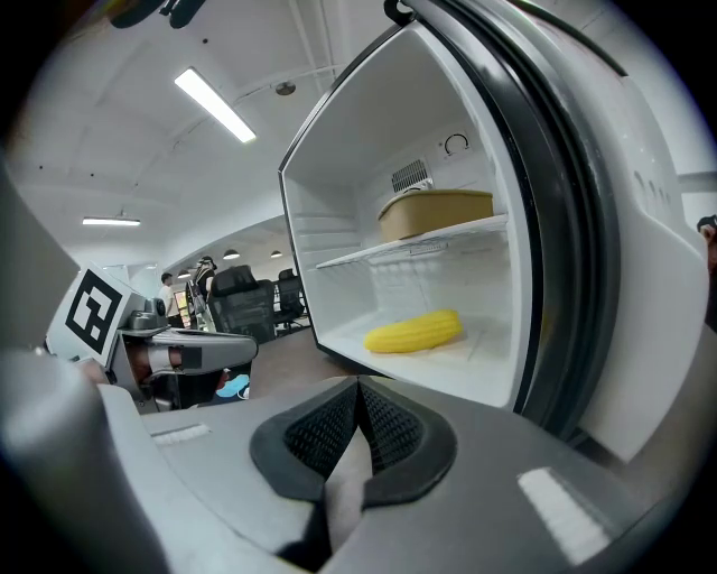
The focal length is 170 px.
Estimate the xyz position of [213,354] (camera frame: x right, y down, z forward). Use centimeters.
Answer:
(-12.1, 5.5, 11.0)

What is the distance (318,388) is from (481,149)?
0.409m

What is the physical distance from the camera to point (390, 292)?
1.513ft

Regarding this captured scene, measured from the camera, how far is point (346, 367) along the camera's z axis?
1.160 ft

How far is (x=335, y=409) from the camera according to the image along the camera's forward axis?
80 mm

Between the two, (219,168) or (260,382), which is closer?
(260,382)

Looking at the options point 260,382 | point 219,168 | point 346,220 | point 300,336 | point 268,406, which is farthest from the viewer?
point 219,168

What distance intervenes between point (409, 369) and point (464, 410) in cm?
17.6

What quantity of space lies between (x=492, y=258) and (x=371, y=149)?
1.076 feet

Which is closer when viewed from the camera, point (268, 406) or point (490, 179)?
point (268, 406)

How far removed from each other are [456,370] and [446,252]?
234mm

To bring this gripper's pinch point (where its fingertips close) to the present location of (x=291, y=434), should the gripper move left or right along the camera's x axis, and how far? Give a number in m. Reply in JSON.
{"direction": "left", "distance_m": 0.020}

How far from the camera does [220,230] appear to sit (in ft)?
8.939

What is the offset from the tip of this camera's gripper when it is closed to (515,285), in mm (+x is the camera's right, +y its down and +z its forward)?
(133, -56, 1)

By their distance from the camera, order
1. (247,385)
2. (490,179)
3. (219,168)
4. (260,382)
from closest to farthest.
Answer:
1. (490,179)
2. (260,382)
3. (247,385)
4. (219,168)

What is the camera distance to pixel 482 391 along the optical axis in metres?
0.145

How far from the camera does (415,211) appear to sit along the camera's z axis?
17.6 centimetres

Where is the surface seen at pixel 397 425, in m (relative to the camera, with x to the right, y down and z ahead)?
(0.019, 0.067, 0.069)

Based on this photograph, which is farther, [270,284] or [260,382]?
[270,284]

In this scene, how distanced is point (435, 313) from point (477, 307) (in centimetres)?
12.4

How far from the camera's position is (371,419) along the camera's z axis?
0.088 metres

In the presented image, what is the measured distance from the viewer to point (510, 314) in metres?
0.247

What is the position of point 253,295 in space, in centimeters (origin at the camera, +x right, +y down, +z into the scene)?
(-71.6, 4.3, 104.2)

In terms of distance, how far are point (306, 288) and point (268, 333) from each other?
0.881 m

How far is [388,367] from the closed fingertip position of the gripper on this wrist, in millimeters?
161

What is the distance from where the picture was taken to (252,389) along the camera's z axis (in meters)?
0.316

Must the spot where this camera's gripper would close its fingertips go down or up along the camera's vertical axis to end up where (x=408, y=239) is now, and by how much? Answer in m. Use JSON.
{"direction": "up", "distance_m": 0.113}
